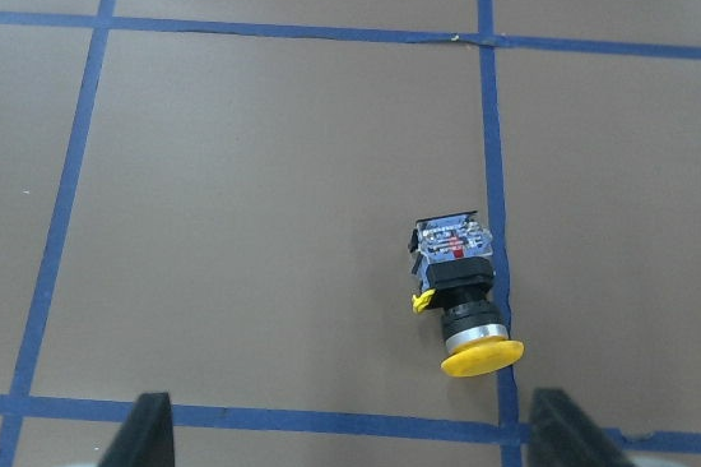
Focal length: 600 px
Measure the sideways offset of the yellow cap seen at (x=487, y=355) from the jaws. Answer in centimeters.
Answer: right by 6.8 centimeters
If we only count the gripper's forward direction, how far is the yellow cap seen at (x=487, y=355) from the fingertips? Answer in centimeters.
Answer: 10.8 centimeters
